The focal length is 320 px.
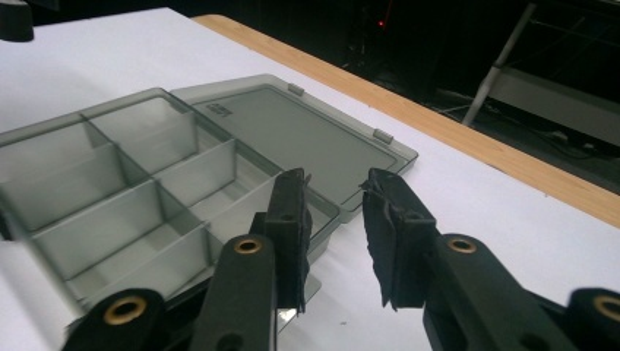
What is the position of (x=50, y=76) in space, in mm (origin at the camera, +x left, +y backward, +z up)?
(274, -333, 104)

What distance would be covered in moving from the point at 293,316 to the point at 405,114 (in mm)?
315

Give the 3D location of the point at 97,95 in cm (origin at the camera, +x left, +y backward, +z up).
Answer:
(21.6, -32.1, 8.1)

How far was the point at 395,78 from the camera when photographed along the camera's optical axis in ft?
6.338

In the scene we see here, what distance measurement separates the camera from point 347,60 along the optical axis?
161.4cm

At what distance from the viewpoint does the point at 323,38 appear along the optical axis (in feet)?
4.781

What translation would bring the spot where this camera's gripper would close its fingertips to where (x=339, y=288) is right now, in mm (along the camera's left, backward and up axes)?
(-11, -90, -66)

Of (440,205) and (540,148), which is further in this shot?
(540,148)

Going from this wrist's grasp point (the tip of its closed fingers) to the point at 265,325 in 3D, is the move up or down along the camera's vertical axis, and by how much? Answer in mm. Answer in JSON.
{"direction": "down", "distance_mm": 16}

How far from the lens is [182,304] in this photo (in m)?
0.062

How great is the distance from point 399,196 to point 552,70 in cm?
172.6

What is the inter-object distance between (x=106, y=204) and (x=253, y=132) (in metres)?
0.155

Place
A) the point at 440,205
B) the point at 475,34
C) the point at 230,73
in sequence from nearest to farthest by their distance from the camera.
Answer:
the point at 440,205, the point at 230,73, the point at 475,34

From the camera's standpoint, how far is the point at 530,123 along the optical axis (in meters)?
1.753

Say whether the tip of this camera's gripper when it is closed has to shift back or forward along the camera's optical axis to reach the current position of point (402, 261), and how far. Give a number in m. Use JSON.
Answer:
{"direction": "back", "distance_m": 0.038}

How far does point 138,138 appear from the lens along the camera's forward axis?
0.224m

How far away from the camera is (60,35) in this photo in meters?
0.403

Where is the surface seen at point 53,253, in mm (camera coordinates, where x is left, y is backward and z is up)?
(134, -165, -41)

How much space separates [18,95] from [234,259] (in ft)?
1.205

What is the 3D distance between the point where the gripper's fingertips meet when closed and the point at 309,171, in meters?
0.166

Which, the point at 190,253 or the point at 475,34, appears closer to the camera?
the point at 190,253

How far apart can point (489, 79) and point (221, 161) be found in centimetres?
149.5

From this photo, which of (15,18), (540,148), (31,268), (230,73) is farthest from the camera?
(540,148)

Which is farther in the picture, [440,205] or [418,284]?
[440,205]

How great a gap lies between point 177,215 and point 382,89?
0.356 metres

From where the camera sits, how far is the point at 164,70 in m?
0.377

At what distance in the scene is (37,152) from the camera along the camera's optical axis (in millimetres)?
219
